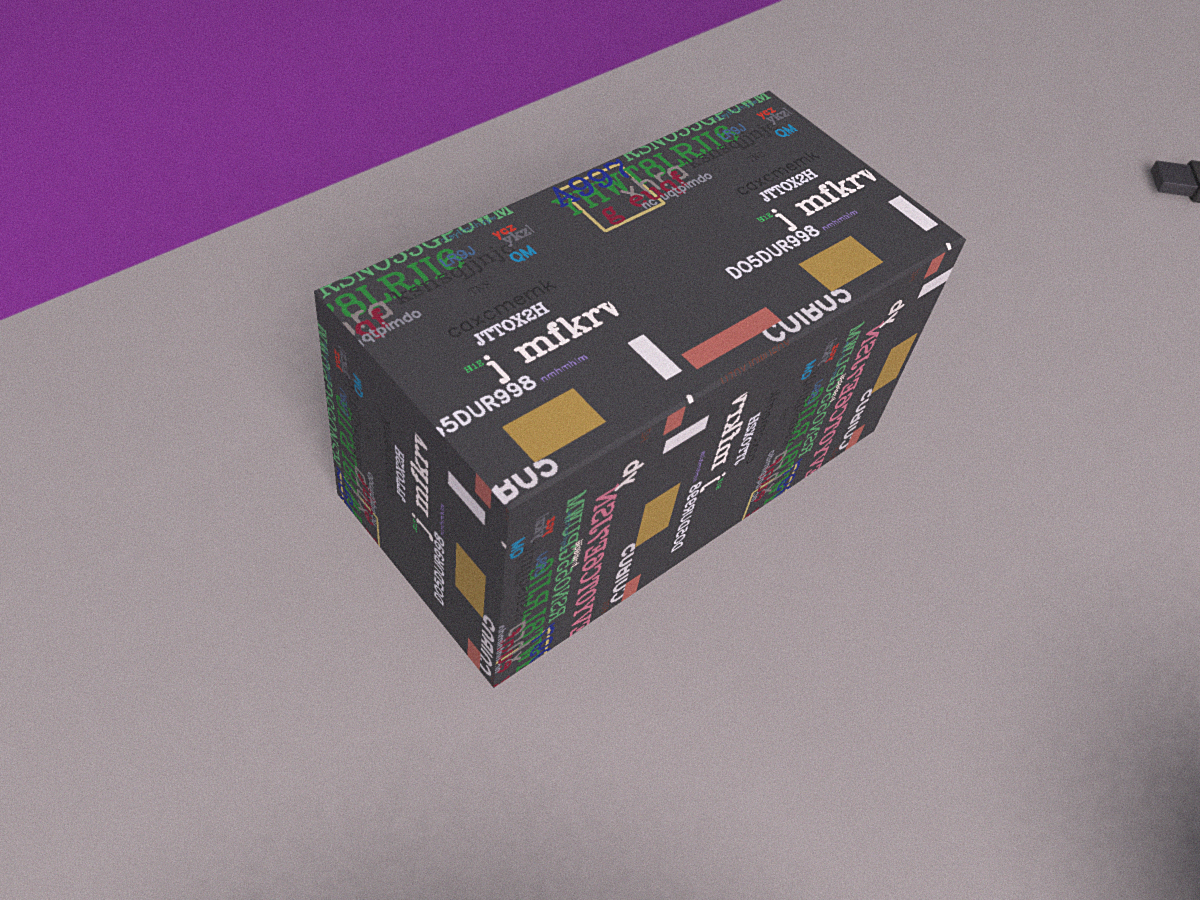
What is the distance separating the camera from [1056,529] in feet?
0.99

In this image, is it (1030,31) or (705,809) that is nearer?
(705,809)

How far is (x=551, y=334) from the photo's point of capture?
22.6 cm

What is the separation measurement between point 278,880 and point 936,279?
19.1cm

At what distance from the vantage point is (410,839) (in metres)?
0.23

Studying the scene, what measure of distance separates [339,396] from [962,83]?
287 millimetres

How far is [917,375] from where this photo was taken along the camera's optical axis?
0.33 meters

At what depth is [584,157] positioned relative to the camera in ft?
1.22

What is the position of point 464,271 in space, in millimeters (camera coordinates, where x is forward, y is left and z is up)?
(234, 27, 36)

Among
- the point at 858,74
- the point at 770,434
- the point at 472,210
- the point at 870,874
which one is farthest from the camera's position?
the point at 858,74

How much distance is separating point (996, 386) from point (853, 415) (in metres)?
0.06

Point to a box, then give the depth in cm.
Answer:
[620,368], 22.3 cm

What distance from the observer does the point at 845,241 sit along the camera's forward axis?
9.96 inches

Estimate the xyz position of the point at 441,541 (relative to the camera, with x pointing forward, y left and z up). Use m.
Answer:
(0.237, 0.033, -0.019)

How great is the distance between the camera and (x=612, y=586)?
0.26 meters

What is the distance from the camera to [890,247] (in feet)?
0.83

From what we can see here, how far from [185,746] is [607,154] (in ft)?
0.74

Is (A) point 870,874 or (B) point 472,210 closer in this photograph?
(A) point 870,874
